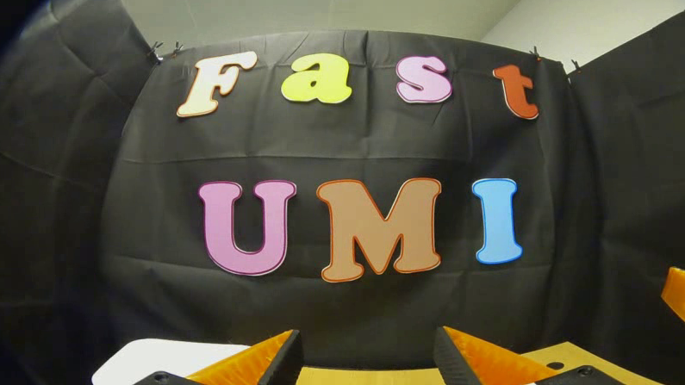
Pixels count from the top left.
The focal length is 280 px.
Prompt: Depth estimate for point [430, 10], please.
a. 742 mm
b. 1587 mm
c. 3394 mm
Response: b.

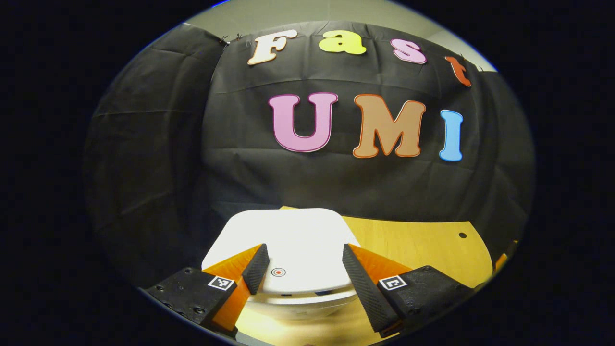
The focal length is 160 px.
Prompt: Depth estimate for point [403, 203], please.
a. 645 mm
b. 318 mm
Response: a.

